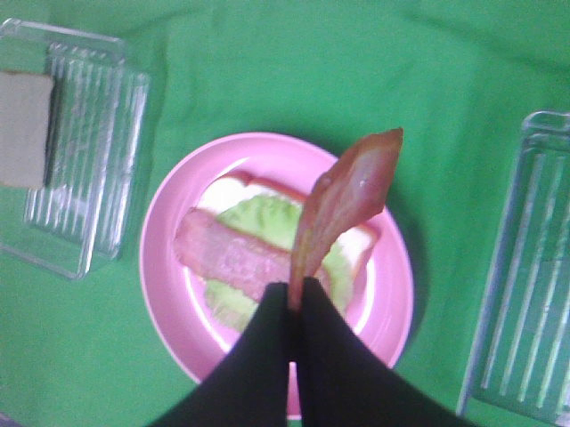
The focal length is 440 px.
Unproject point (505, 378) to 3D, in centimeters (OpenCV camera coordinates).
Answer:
(14.6, 12.0, 29.7)

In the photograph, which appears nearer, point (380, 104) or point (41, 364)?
point (380, 104)

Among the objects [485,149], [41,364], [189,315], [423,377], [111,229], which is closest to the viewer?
[485,149]

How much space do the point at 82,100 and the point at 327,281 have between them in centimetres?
27.3

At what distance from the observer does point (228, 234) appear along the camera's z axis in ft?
1.066

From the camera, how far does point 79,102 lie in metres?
0.402

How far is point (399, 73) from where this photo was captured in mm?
311

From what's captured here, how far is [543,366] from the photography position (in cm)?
28.9

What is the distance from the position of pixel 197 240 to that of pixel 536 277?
23.4cm

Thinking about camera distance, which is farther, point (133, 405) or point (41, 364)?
point (41, 364)

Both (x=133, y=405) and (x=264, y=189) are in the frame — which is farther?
(x=133, y=405)

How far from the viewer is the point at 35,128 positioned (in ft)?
1.320

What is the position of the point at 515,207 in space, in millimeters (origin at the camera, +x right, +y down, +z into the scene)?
(150, 7, 292)

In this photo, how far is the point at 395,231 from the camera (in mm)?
286

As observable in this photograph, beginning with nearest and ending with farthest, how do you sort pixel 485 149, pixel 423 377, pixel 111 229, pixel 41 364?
pixel 485 149, pixel 423 377, pixel 111 229, pixel 41 364

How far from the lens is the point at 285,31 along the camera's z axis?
1.104ft

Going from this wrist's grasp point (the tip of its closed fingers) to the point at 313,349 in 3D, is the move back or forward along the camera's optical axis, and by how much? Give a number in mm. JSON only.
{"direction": "back", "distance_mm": 36}

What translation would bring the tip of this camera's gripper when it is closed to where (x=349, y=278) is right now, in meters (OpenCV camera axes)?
(0.044, 0.024, 0.182)

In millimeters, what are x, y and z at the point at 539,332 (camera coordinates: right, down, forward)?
(164, 87, 290)

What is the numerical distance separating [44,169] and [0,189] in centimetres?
6.3

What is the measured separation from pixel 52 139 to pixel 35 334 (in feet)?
0.633

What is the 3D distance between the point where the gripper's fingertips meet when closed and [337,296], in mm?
191

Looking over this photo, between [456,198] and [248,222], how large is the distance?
0.475ft

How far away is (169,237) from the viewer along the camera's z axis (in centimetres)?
36.1

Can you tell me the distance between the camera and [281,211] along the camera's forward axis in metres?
0.311

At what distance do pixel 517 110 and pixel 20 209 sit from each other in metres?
0.435

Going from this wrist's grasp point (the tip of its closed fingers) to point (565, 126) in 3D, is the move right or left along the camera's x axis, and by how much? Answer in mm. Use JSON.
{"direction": "right", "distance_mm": 153}
